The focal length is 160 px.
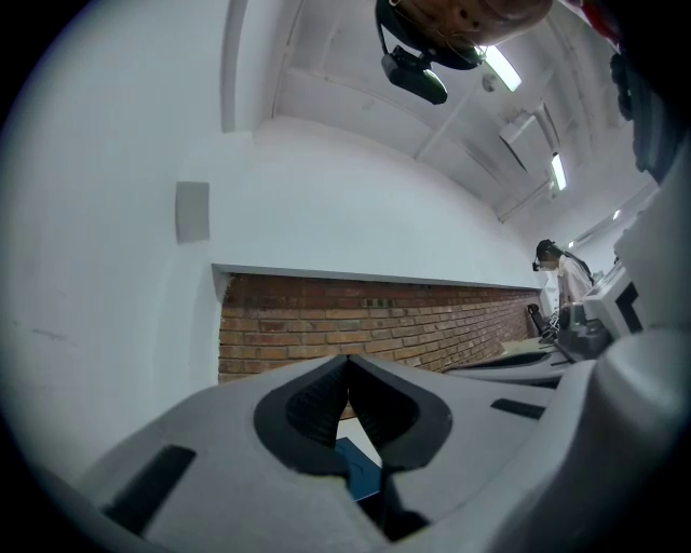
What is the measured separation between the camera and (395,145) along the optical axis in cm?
160.1

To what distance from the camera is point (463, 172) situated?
1870mm

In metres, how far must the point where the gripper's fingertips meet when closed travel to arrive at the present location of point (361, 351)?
0.725

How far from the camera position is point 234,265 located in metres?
0.572

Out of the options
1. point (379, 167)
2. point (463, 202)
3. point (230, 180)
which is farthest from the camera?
point (463, 202)

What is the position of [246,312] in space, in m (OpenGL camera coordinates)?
(-0.438, -0.163, -0.648)

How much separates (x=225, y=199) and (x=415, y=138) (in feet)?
6.926

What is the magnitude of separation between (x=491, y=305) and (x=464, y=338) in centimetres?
72.5

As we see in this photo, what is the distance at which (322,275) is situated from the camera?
73.7 centimetres

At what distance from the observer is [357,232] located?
843 mm

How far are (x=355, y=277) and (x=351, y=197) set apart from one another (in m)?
0.517

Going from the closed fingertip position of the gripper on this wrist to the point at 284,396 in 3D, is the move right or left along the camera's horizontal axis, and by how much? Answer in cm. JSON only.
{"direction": "left", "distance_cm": 3.5}

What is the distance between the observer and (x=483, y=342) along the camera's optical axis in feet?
3.580

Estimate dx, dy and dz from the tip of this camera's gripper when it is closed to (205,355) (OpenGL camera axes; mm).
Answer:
(-523, -242, -344)

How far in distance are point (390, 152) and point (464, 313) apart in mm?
1796

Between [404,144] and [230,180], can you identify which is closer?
[230,180]

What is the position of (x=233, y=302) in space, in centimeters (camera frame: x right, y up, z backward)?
(-50.1, -12.1, -64.3)

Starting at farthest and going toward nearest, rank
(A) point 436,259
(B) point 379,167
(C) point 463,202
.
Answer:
(C) point 463,202 > (B) point 379,167 > (A) point 436,259

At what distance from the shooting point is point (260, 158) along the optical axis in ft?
2.708

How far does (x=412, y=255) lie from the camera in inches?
36.70

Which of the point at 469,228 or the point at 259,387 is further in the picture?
the point at 469,228

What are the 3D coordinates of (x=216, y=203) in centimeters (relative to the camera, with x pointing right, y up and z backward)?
(-51.3, 28.9, -51.6)

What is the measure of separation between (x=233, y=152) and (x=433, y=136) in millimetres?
2132

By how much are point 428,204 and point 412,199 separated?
7.51 inches

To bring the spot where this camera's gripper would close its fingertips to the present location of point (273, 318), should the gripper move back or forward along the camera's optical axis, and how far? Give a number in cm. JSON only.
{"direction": "forward", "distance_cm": 57.2}

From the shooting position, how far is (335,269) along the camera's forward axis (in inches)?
28.13

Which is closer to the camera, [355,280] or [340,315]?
[340,315]
